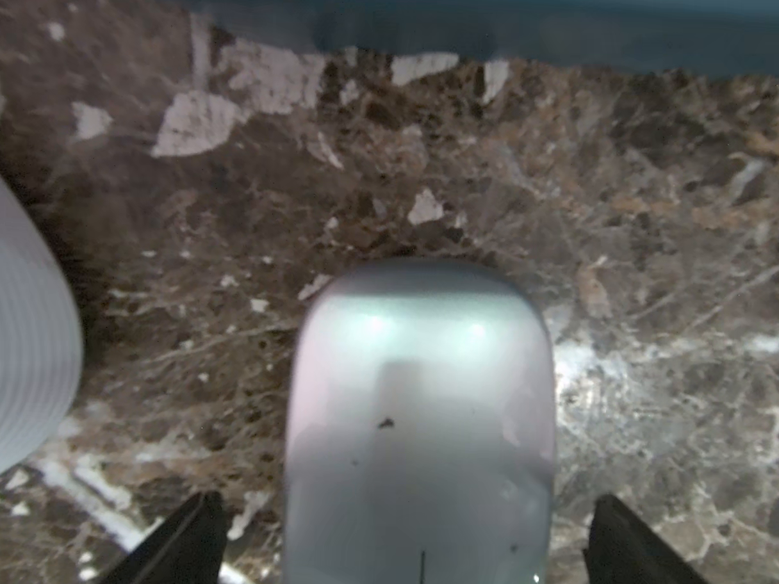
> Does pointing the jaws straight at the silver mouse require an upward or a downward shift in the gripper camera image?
Up, toward the silver mouse.
